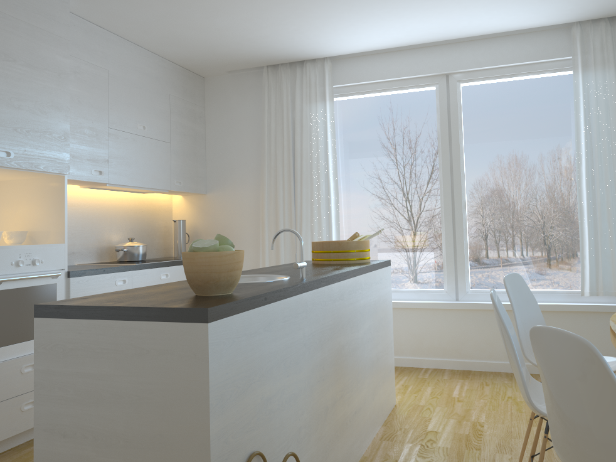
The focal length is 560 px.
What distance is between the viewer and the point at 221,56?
4773mm

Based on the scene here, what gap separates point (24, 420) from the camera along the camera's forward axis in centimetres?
312

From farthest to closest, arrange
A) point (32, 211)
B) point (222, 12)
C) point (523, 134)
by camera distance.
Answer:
point (523, 134), point (222, 12), point (32, 211)

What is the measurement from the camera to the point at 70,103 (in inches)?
147

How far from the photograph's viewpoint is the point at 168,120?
15.8 ft

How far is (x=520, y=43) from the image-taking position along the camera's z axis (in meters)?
4.41

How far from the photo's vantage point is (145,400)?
1.56 meters

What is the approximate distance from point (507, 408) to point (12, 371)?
9.62ft

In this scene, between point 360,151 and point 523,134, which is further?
point 360,151

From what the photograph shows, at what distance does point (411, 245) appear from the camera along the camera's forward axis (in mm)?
4814

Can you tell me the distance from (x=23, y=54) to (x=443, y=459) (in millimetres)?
3152

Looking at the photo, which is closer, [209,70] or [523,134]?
[523,134]

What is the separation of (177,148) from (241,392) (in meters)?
3.63

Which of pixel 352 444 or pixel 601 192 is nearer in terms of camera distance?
pixel 352 444

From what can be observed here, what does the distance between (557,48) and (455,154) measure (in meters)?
1.13

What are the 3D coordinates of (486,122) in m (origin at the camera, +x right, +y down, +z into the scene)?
(1.49, -0.91, 4.59)

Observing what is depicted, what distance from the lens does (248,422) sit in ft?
5.57

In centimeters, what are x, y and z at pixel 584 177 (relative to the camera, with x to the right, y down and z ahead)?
(210, -41, 420)

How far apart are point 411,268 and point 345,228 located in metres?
0.68

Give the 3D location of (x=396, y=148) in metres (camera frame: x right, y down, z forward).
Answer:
(0.78, -0.73, 4.85)

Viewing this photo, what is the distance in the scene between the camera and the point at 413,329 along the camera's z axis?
472 centimetres

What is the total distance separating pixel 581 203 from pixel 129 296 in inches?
143

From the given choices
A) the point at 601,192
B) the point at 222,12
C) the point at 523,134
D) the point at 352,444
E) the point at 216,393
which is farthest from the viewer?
the point at 523,134
